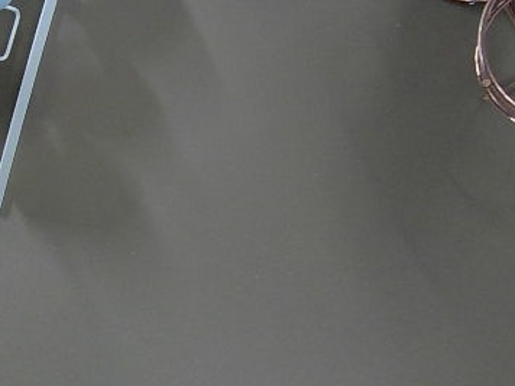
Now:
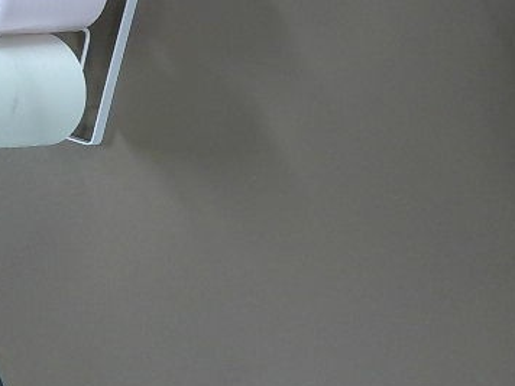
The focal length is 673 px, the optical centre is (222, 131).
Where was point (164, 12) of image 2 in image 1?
[56, 94]
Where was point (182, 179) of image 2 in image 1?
[69, 251]
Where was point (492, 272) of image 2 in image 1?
[337, 351]
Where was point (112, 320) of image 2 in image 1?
[3, 381]
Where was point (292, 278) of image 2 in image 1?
[163, 349]
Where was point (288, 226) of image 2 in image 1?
[160, 299]
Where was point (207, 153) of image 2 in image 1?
[91, 228]
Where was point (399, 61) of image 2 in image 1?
[259, 150]
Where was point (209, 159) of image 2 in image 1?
[92, 233]
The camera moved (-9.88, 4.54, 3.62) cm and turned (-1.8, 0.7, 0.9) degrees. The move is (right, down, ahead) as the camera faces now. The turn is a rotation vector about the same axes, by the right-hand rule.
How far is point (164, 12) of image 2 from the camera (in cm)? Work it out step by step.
Match in image 1: (56, 94)
Lens distortion: small
Corrected for the turn = (56, 94) rotated by (1.8, -0.7, -0.9) degrees = (46, 75)
Disparity in x = 46 - 164 = -118 px
Pixels from centre = 46 - 222 = -176 px
Depth = (focal length * move right - pixels from centre * move ahead) / disparity = (673 * (-9.88) - (-176) * 3.62) / (-118) = (-6649.24 - (-637.12)) / (-118) = -6012.12 / (-118) = 51.0 cm
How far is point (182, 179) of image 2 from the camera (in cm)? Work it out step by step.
Match in image 1: (69, 251)
Lens distortion: small
Corrected for the turn = (69, 251) rotated by (1.8, -0.7, -0.9) degrees = (63, 232)
Disparity in x = 63 - 182 = -119 px
Pixels from centre = 63 - 222 = -159 px
Depth = (focal length * move right - pixels from centre * move ahead) / disparity = (673 * (-9.88) - (-159) * 3.62) / (-119) = (-6649.24 - (-575.58)) / (-119) = -6073.66 / (-119) = 51.0 cm
